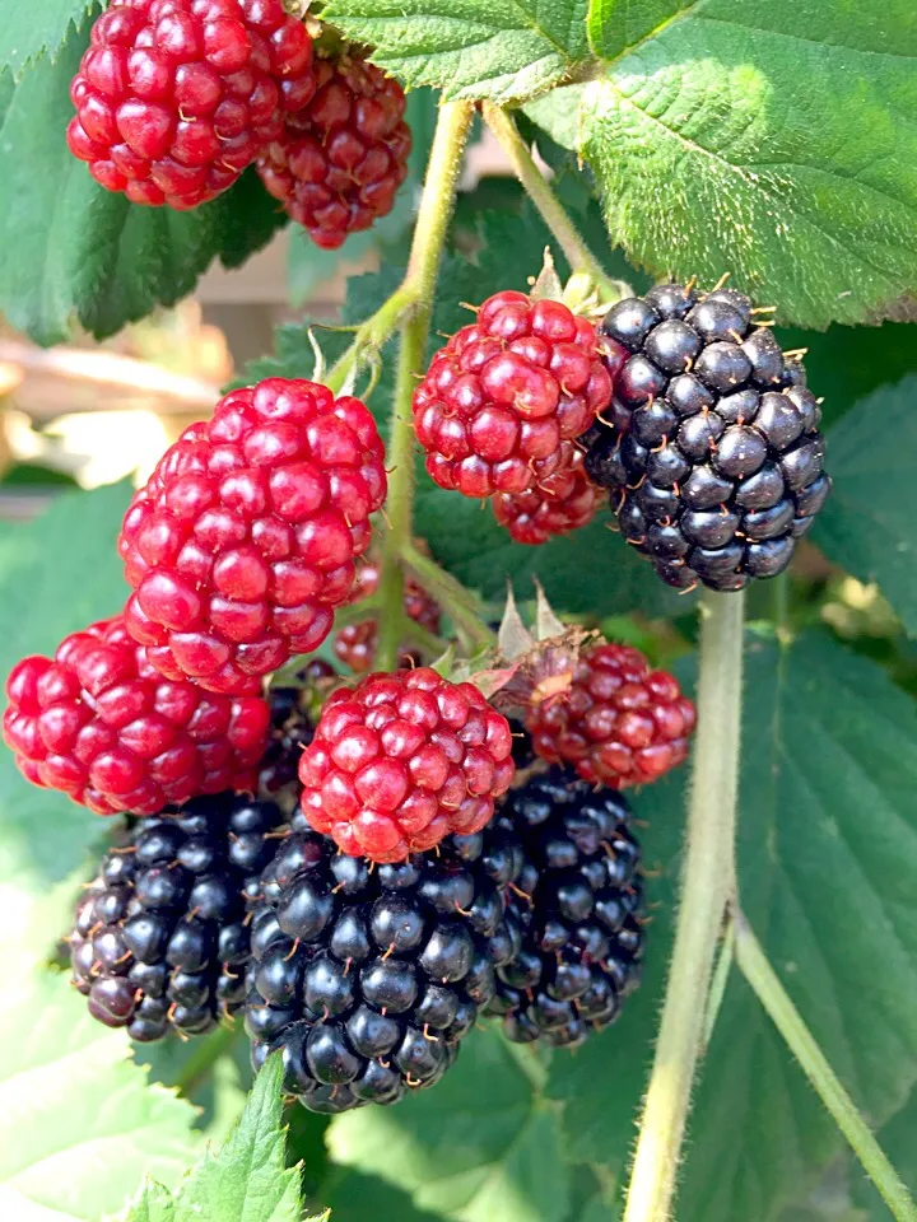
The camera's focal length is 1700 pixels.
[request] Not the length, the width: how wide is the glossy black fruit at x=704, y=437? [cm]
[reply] approximately 1.9 centimetres
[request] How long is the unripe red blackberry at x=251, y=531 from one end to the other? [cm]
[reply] approximately 2.4 centimetres
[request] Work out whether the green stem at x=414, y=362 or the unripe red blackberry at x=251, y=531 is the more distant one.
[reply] the green stem
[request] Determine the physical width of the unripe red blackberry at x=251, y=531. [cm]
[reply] approximately 1.7 centimetres
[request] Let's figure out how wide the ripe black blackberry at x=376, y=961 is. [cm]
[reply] approximately 2.1 centimetres
